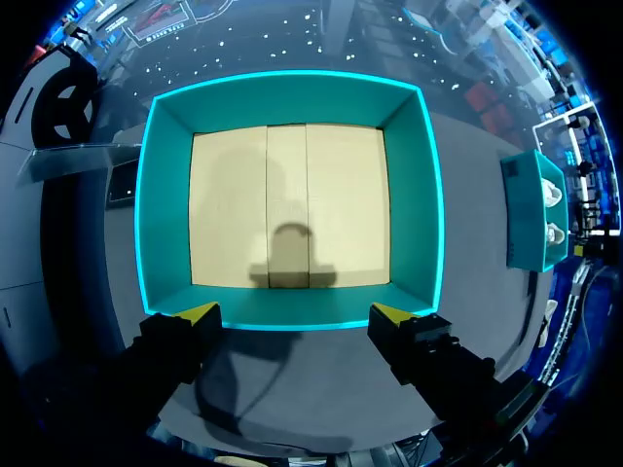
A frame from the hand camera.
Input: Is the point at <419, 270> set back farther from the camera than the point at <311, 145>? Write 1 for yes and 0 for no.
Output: 0
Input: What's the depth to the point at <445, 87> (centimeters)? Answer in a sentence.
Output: Along the camera's viewing axis, the point at <445, 87> is 34.2 centimeters out.
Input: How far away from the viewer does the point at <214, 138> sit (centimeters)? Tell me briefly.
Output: The depth of the point at <214, 138> is 32.2 centimeters.
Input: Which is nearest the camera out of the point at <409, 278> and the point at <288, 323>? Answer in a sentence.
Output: For the point at <409, 278> versus the point at <288, 323>, closer to the camera is the point at <288, 323>.
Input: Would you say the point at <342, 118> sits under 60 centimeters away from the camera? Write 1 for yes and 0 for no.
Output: 1
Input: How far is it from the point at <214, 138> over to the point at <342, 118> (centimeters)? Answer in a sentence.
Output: From the point at <214, 138> to the point at <342, 118> it is 22.8 centimeters.
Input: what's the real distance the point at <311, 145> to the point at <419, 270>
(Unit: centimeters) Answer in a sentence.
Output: As the crow flies, the point at <311, 145> to the point at <419, 270> is 26.0 centimeters.
